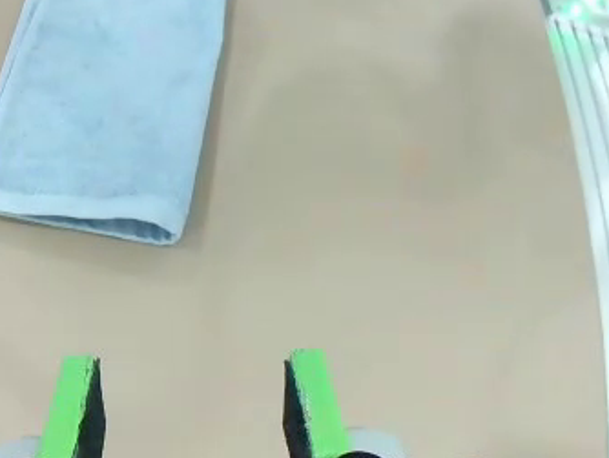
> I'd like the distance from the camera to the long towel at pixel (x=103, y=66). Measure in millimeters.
500
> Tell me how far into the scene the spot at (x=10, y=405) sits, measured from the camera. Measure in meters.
0.373
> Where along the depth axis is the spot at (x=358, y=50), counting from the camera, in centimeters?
57.0
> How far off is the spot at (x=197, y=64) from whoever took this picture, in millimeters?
520
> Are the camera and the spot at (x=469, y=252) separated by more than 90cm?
nope
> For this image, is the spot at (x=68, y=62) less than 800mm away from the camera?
yep
